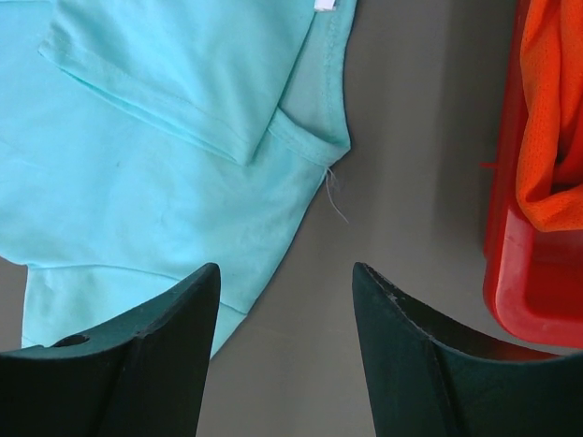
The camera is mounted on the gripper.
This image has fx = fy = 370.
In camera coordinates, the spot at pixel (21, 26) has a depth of 10 in.
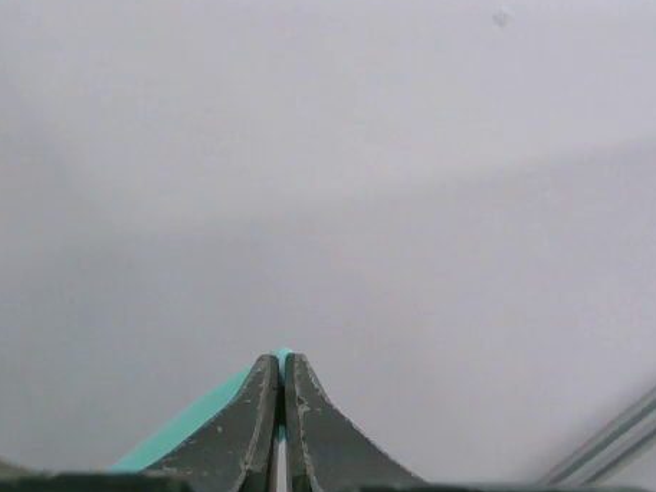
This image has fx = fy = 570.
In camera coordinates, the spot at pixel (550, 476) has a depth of 26 in.
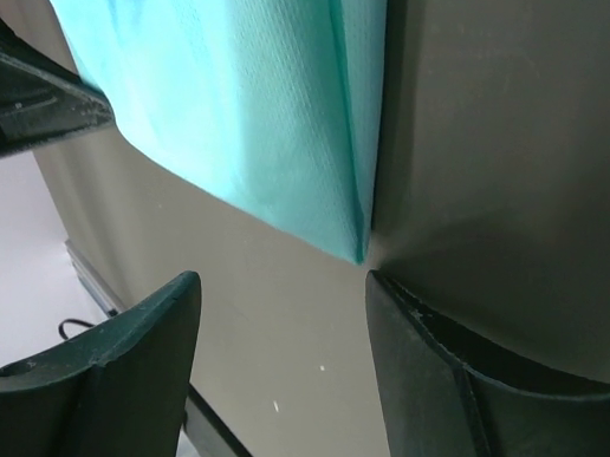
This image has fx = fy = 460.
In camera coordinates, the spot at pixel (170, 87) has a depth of 6 in.
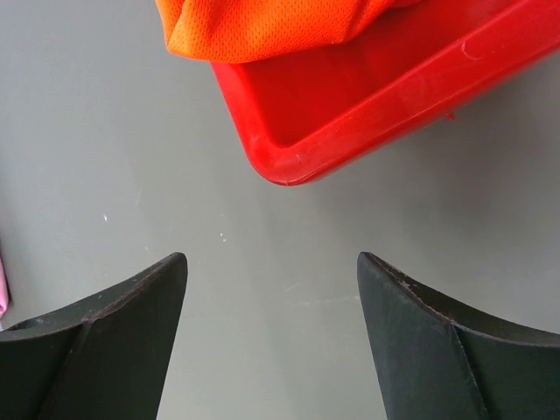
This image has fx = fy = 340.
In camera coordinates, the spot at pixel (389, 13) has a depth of 6 in.
